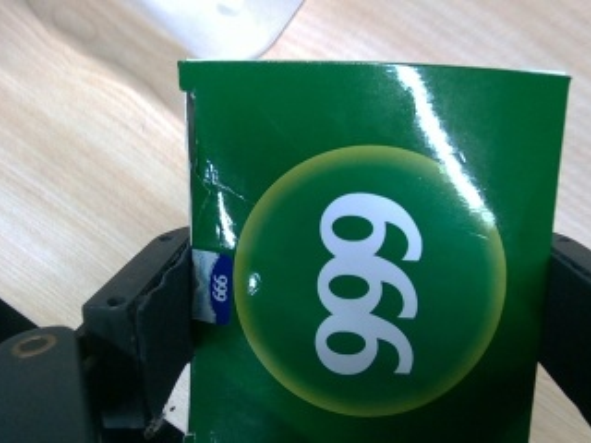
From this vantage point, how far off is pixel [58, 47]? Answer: 7.8 in
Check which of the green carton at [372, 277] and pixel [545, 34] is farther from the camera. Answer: pixel [545, 34]
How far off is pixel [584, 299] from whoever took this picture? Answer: 2.7 in
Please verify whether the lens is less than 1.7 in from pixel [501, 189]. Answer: no
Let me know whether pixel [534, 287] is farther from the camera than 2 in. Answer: yes
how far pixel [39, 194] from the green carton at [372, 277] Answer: 7.3 in
